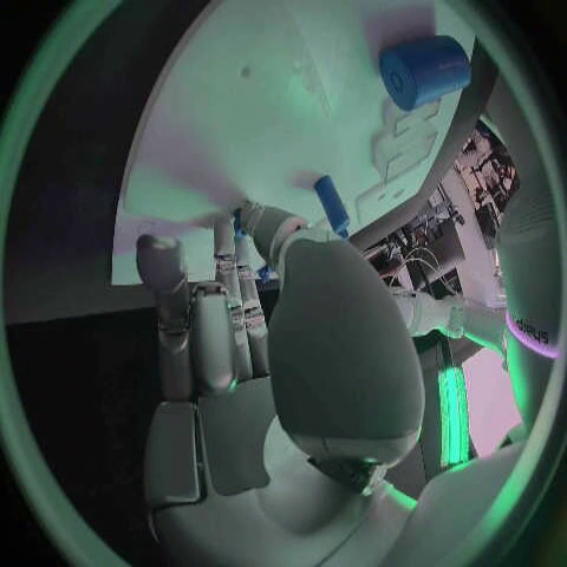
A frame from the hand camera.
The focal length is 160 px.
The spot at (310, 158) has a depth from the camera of 0.114 metres.
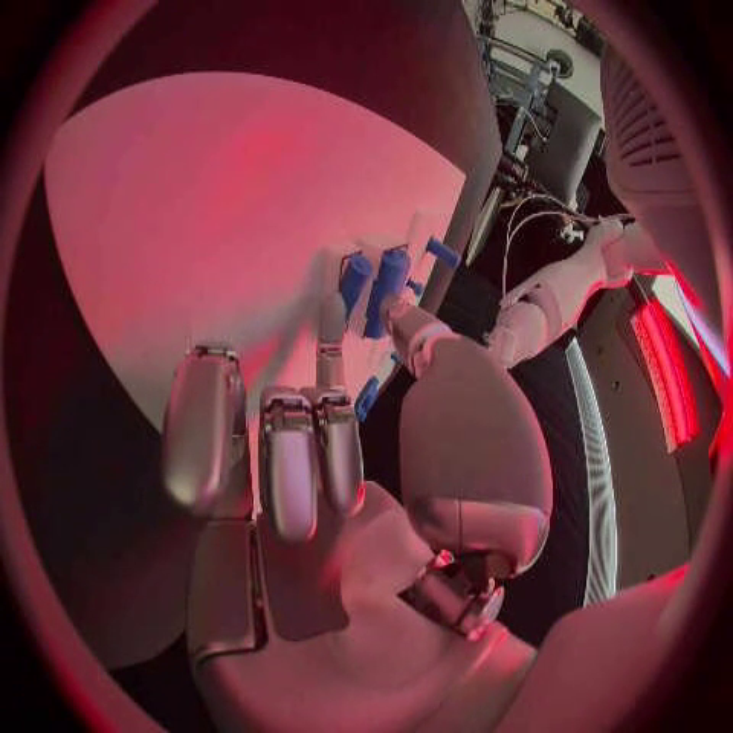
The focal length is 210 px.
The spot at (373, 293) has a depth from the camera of 0.149 metres.
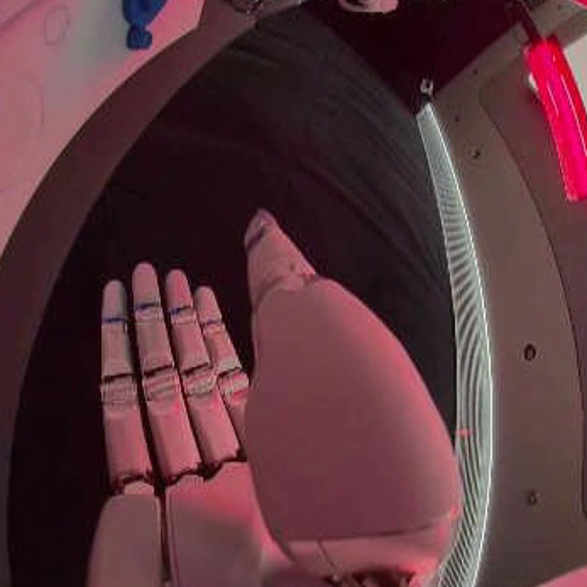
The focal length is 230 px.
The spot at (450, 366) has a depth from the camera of 1.269 metres.
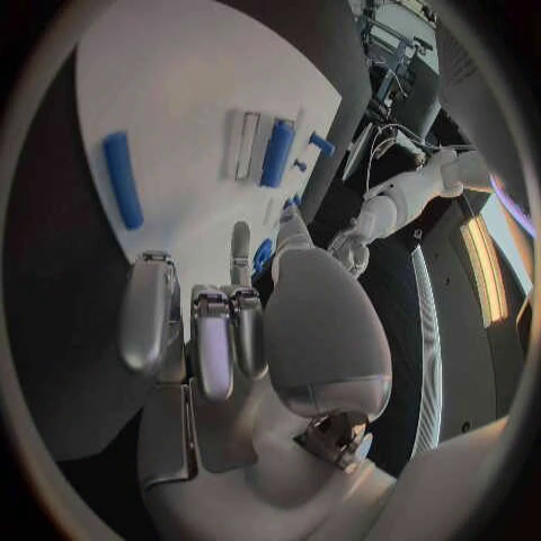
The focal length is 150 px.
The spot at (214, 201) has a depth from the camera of 0.150 metres.
